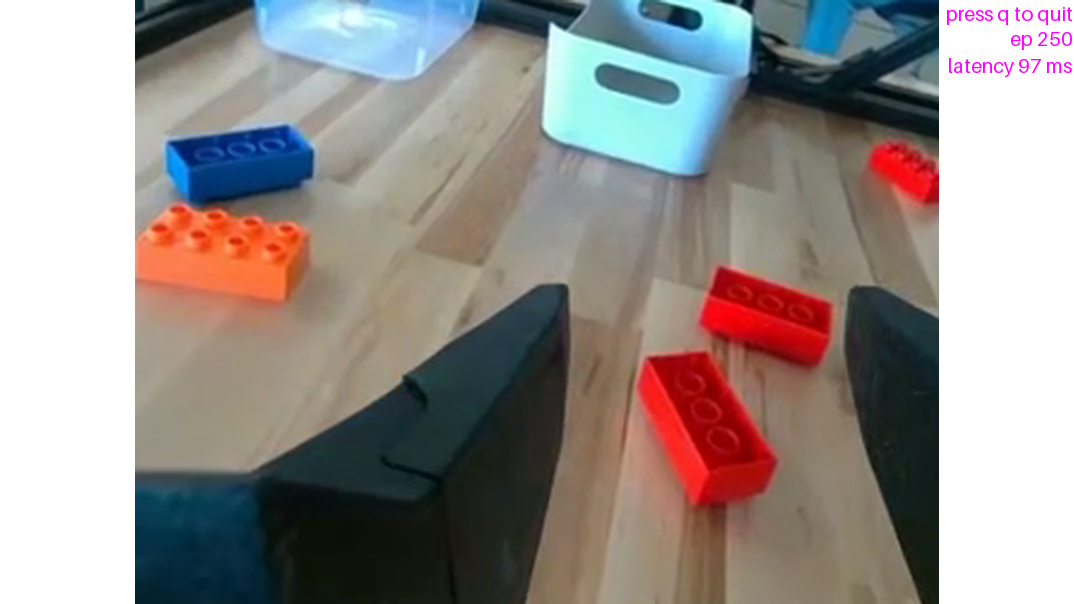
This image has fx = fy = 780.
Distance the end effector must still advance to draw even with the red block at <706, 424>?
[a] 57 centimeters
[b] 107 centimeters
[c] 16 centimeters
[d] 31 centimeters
c
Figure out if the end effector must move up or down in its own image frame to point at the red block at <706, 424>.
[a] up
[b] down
b
